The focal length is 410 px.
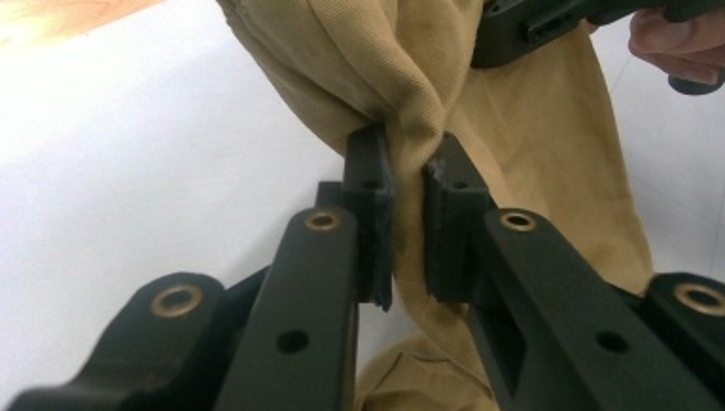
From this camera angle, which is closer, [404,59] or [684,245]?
[404,59]

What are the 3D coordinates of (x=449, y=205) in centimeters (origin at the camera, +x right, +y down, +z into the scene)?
(1.8, 0.0, 8.4)

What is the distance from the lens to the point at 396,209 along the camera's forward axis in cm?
9.9

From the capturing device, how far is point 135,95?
9.56 inches

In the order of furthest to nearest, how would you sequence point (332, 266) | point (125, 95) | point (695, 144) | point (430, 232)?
point (695, 144)
point (125, 95)
point (430, 232)
point (332, 266)

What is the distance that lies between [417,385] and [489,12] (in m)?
0.136

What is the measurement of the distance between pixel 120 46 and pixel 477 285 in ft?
0.925

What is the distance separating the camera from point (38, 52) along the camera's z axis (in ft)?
0.912

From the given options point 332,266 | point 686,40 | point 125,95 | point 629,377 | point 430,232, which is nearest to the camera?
point 629,377

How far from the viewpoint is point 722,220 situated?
0.829 feet

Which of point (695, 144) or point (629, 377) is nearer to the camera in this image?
point (629, 377)

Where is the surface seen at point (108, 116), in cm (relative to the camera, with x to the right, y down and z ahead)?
(-14.3, -5.0, 23.2)

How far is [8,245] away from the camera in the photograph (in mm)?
183

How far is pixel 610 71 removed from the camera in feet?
1.085

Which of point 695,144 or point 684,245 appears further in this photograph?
point 695,144

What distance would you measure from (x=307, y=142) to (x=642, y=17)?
168 millimetres

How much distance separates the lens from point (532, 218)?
0.079m

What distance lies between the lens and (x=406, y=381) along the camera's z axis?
0.522 feet

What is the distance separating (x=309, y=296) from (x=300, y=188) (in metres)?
0.164

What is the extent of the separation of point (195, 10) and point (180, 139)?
0.414 feet

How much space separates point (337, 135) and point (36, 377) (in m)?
0.149

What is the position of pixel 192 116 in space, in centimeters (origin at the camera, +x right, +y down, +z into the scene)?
(-9.9, -5.2, 24.0)

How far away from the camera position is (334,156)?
0.781 ft
